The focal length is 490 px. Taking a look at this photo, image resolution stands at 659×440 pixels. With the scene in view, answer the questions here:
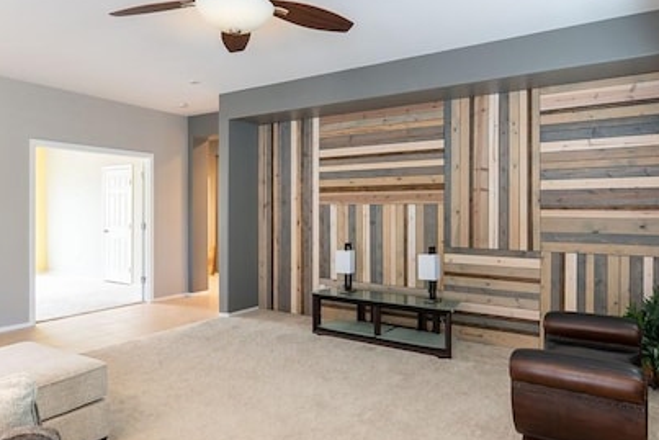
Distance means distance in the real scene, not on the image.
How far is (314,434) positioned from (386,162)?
3.27m

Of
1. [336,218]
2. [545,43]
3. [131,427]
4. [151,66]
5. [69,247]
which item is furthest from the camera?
[69,247]

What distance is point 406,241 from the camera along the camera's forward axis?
530 cm

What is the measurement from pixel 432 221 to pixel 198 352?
2641mm

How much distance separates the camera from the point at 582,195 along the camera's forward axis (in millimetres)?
4367

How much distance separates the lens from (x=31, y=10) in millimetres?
3255

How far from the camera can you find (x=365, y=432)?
2838 mm

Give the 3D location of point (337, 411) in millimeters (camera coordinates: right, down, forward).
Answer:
(46, 1223, 3133)

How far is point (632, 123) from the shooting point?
4.18 meters

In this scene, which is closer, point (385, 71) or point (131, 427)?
point (131, 427)

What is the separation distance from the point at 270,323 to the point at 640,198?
3.71 meters

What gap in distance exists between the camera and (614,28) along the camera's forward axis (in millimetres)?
3651

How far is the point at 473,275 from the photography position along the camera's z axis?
16.0ft

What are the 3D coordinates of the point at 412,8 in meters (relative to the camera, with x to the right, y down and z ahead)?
(0.56, -1.44, 3.39)

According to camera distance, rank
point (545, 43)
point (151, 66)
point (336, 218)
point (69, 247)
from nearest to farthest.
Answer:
point (545, 43) → point (151, 66) → point (336, 218) → point (69, 247)

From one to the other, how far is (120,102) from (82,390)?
15.1ft

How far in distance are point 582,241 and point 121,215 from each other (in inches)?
268

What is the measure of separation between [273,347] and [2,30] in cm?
344

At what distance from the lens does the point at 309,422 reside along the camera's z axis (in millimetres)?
2945

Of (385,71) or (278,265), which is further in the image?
(278,265)

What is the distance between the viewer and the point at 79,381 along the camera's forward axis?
8.00 feet

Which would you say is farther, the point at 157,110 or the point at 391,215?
the point at 157,110

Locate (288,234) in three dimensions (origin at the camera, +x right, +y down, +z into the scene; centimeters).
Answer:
(-52, 19, 610)
